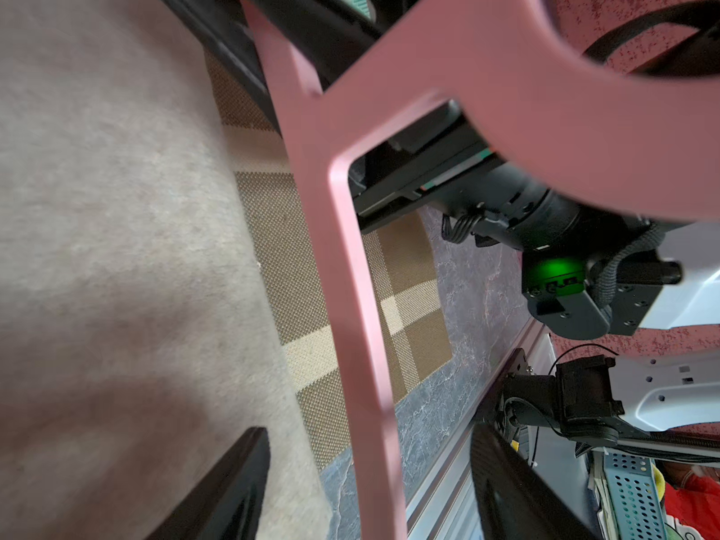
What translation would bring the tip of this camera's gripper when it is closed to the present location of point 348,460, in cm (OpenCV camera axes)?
(-1.1, 8.5, 13.6)

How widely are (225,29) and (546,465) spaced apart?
2.122 feet

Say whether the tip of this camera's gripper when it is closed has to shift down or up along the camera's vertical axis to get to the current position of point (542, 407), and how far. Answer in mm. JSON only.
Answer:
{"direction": "down", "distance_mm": 115}

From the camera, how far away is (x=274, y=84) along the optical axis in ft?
0.277

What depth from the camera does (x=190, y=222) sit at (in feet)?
0.434

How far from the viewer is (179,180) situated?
0.131m

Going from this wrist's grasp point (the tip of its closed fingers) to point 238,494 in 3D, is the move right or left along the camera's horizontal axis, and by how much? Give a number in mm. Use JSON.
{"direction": "left", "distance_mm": 33}

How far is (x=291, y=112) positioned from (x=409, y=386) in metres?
0.254

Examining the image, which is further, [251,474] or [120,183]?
[120,183]

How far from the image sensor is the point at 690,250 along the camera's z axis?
0.156 m

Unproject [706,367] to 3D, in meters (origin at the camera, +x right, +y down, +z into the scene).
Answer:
(0.314, 0.083, 0.263)

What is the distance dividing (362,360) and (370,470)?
35 mm

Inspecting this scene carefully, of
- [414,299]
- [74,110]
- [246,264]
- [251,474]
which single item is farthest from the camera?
[414,299]

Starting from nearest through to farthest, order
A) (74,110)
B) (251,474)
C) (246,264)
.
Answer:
(251,474)
(74,110)
(246,264)

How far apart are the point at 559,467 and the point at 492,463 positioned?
626 millimetres

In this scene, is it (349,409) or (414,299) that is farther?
(414,299)

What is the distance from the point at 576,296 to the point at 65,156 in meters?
0.234

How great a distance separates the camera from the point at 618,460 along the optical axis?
62.8cm

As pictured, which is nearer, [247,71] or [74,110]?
[247,71]

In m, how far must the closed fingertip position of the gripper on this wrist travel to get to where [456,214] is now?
0.096

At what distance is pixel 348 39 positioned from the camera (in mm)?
74

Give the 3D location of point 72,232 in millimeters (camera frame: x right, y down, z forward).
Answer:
(-98, -12, 107)

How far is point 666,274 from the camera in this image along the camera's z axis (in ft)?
0.517

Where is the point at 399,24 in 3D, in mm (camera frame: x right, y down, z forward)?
(8, -46, 60)

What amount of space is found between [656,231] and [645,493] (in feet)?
2.542

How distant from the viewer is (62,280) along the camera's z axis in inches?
4.12

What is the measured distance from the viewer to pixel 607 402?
31.7 centimetres
